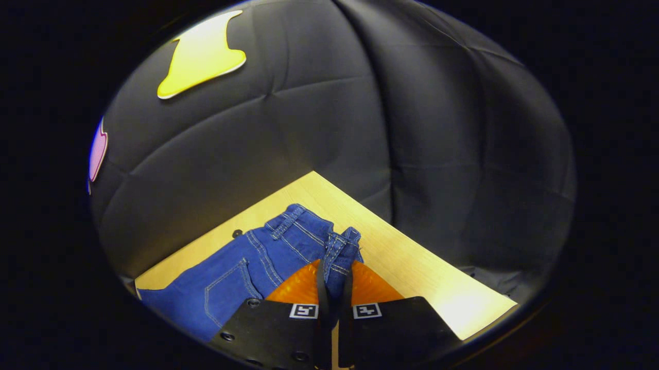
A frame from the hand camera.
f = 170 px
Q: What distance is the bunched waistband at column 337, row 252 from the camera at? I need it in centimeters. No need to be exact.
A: 14
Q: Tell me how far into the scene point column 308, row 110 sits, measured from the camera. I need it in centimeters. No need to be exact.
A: 26
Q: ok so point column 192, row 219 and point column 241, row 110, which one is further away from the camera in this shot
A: point column 192, row 219
